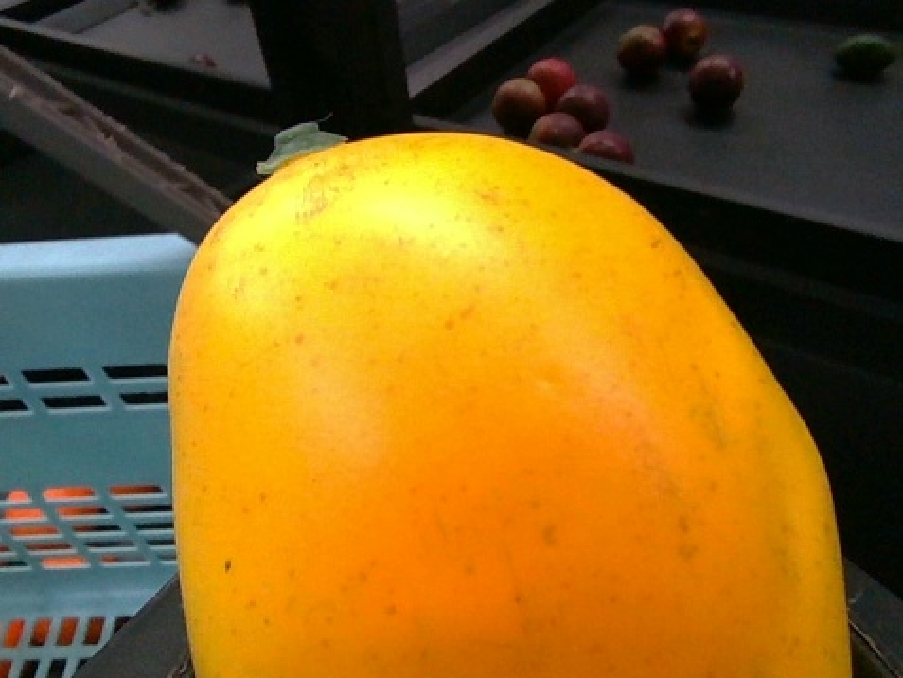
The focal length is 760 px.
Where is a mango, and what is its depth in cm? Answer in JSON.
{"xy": [495, 493], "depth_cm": 6.0}
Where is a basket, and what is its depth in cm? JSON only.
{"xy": [19, 343], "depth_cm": 25.2}
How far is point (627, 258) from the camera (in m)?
0.069
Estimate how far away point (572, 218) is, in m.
0.070
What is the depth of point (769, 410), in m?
0.071
